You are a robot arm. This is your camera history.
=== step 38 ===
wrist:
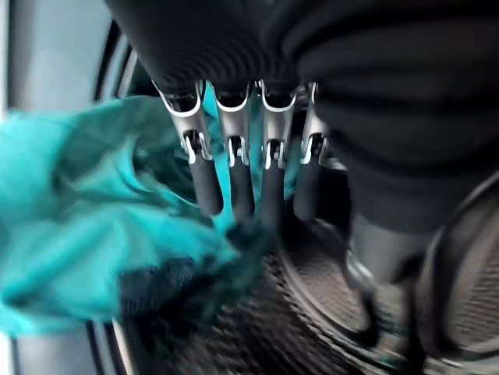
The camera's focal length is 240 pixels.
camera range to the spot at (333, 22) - 4.5 cm
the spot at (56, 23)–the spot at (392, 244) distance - 24.1 cm
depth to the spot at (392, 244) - 8.2 cm
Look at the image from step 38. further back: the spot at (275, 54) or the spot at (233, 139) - the spot at (233, 139)
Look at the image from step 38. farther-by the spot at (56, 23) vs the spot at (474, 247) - 6.5 cm
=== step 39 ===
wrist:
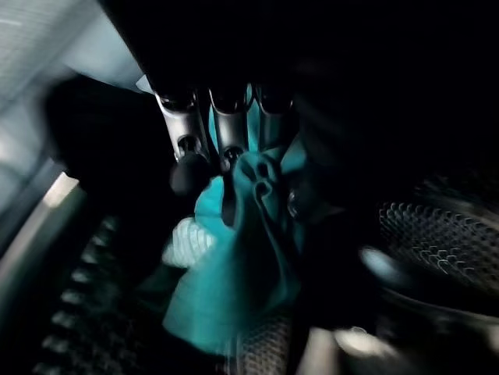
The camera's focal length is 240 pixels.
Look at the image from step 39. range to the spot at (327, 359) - 7.0 cm
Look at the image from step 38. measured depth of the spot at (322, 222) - 15.6 cm
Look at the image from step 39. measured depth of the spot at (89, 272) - 9.2 cm
